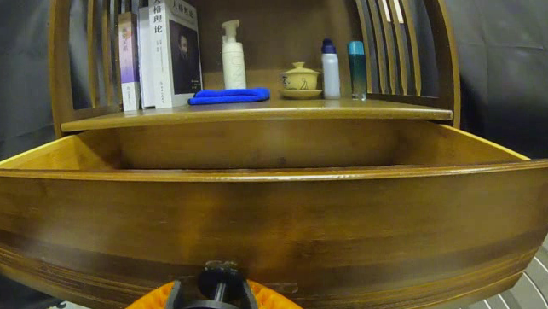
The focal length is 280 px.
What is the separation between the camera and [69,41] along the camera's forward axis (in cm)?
30.2

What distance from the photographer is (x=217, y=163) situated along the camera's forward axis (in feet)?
1.393

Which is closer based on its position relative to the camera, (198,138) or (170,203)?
(170,203)

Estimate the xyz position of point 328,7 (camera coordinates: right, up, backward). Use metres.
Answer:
(0.156, 0.406, -0.588)

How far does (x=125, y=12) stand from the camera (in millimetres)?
471

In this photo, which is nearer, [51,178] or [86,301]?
[51,178]

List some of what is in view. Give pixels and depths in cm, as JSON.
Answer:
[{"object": "pump bottle", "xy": [233, 56], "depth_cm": 51.7}, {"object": "lidded cup", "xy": [300, 78], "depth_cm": 51.3}, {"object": "drawer", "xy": [253, 225], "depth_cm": 12.7}, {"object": "wooden cabinet", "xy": [253, 20], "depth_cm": 59.5}, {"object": "blue cloth", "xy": [232, 96], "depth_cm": 48.9}]

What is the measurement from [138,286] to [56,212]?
0.074 m

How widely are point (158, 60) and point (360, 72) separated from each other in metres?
0.399

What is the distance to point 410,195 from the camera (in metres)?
0.124

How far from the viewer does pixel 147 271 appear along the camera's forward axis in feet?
0.448

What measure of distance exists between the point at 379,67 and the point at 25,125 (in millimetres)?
1017

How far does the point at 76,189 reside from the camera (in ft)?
0.401

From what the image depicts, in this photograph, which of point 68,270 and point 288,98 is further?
point 288,98

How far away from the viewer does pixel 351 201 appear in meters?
0.124

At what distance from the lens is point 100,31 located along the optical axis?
414 millimetres

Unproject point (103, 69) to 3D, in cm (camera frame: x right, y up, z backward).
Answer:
(-30.5, 19.0, -42.7)

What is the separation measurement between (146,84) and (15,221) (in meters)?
0.404
